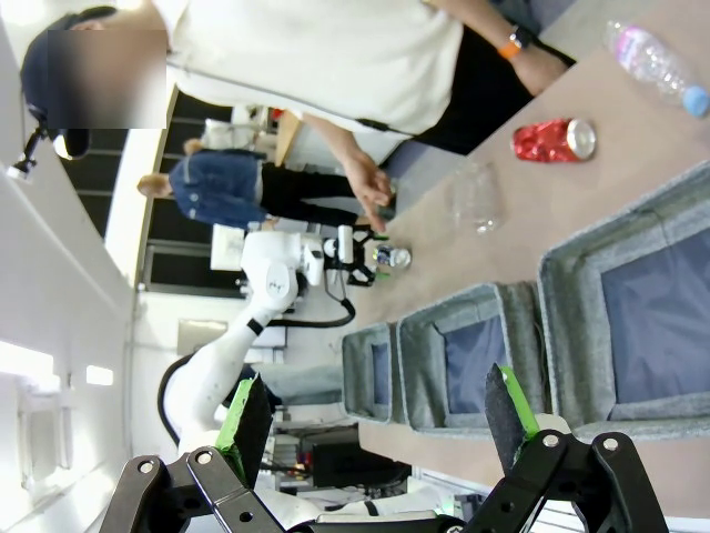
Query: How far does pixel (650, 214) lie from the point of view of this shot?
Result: 33.4cm
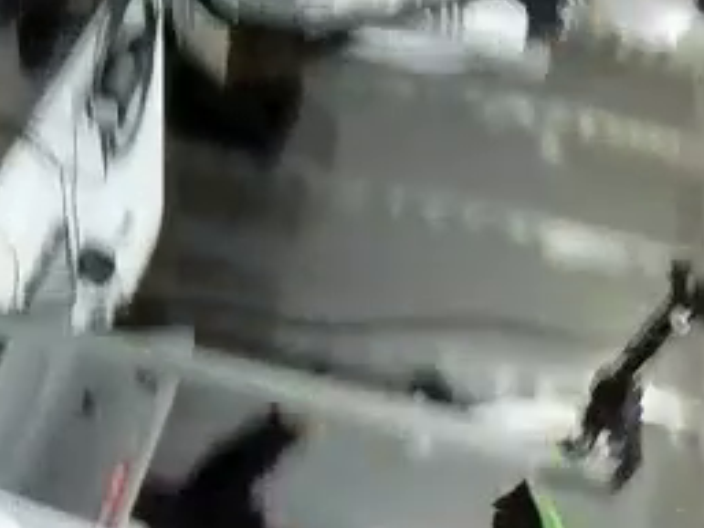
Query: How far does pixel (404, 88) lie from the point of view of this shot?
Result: 367.7cm
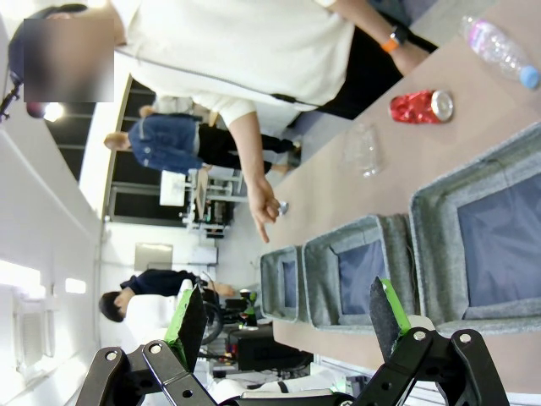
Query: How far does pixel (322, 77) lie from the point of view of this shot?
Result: 69.1cm
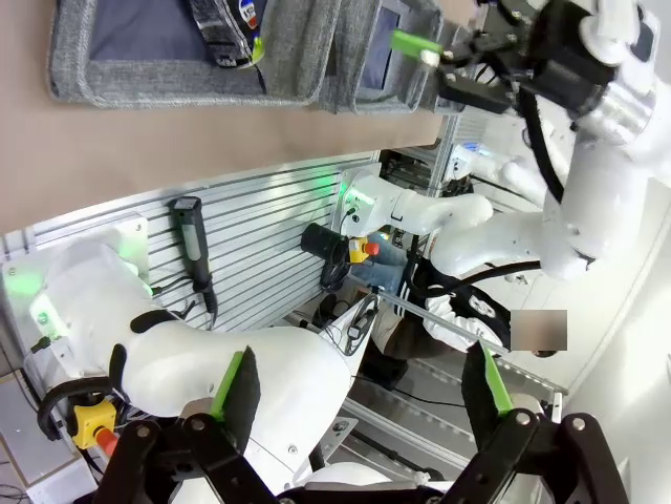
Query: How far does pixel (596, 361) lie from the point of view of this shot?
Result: 316.4cm
